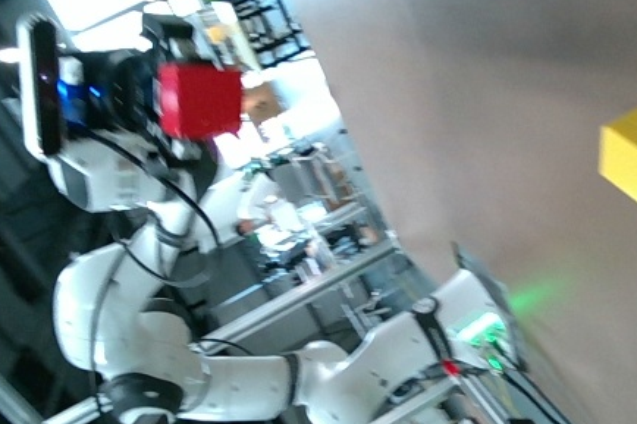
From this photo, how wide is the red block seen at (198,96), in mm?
Around 64 mm across.
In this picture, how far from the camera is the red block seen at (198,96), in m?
Around 0.446 m.
